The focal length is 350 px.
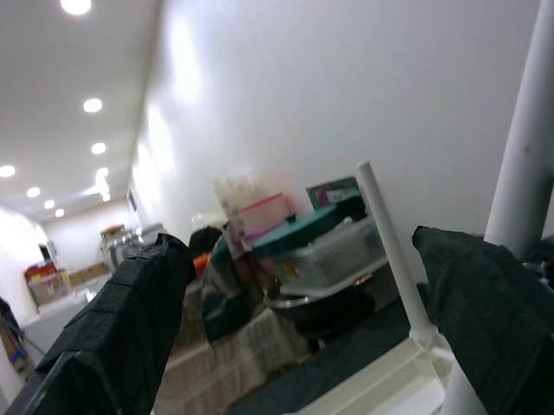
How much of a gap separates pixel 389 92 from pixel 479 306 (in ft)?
2.982

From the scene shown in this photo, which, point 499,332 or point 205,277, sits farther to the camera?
point 205,277

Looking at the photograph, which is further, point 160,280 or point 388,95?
point 388,95

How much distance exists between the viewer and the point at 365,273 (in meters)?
0.998

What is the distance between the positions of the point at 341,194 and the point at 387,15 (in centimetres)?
51.9

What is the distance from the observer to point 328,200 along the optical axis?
1208 mm

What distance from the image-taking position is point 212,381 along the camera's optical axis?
1157mm

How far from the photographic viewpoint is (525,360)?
0.063 m

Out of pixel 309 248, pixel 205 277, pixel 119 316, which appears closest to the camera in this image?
pixel 119 316

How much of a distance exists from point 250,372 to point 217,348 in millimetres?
147

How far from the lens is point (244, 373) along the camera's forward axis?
1.203 m

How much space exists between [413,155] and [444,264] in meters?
0.866

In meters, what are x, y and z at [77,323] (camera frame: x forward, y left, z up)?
(0.064, 0.037, -0.021)

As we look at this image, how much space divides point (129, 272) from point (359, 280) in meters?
0.954

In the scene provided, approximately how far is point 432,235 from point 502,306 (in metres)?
0.027

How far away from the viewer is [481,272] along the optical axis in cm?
7.4

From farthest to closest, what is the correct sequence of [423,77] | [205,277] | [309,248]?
[205,277], [309,248], [423,77]

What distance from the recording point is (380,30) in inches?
34.11

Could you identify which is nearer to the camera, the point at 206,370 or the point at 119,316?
the point at 119,316

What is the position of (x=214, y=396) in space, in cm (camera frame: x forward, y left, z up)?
(115.2, 22.3, -61.9)

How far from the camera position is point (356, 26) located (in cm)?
92.3

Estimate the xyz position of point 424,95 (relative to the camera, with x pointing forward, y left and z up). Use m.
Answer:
(0.824, -0.333, 0.263)

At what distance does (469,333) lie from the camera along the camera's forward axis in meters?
0.078
